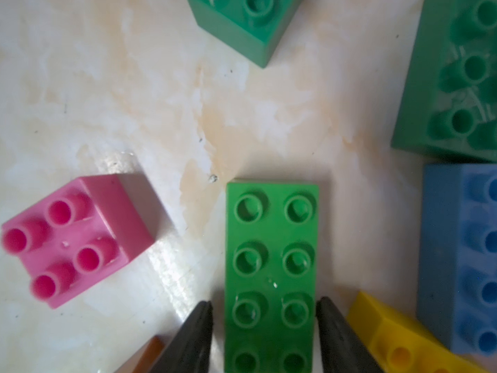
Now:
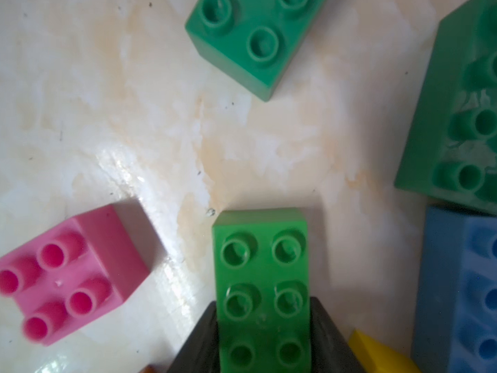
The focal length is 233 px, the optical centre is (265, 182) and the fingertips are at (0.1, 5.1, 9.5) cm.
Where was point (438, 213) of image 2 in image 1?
[434, 168]
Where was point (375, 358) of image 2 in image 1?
[380, 311]
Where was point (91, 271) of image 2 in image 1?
[98, 231]
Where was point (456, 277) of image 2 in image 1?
[456, 226]
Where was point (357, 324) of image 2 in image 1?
[361, 286]
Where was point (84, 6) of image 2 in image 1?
out of view
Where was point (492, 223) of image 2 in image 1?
[487, 169]
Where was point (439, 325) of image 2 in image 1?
[442, 278]
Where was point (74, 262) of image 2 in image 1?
[81, 222]
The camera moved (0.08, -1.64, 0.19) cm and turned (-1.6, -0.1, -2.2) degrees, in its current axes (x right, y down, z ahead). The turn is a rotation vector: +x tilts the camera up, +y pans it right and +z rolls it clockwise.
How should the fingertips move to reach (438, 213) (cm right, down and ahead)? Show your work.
Match in image 1: (434, 168)
Lens distortion: small
Without the rotation = (434, 168) rotated by (1.6, 0.1, 2.2) degrees = (435, 168)
Shift in y = 168 - 213 = -45 px
Pixels from centre = 168 - 182 = -14 px
Depth = (focal length * move down - pixels from centre * move ahead) / shift = (233 * (-1.64) - (-14) * 0.19) / (-45) = (-382.12 - (-2.66)) / (-45) = -379.46 / (-45) = 8.4 cm
Right of the camera = (x - centre x) * depth / focal length = (438 - 265) * 8.4 / 233 = 6.2 cm
Down from the camera = (y - centre y) * depth / focal length = (213 - 182) * 8.4 / 233 = 1.1 cm
Offset = (right, down, depth) - fingertips = (6.2, 1.1, 8.4) - (0.1, 5.1, 9.5) = (6.1, -4.0, -1.1) cm
Between the fingers? no
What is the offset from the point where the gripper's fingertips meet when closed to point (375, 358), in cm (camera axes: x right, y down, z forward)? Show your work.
Match in image 1: (380, 311)
Lens distortion: small
Without the rotation = (380, 311) rotated by (1.6, 0.1, 2.2) degrees = (374, 307)
Shift in y = 307 - 358 = -51 px
Pixels from centre = 307 - 182 = 125 px
Depth = (focal length * move down - pixels from centre * move ahead) / shift = (233 * (-1.64) - 125 * 0.19) / (-51) = (-382.12 - 23.75) / (-51) = -405.87 / (-51) = 8.0 cm
Right of the camera ≈ 3.8 cm
Down from the camera ≈ 5.6 cm
Offset = (right, down, depth) - fingertips = (3.8, 5.6, 8.0) - (0.1, 5.1, 9.5) = (3.7, 0.5, -1.5) cm
Between the fingers? maybe
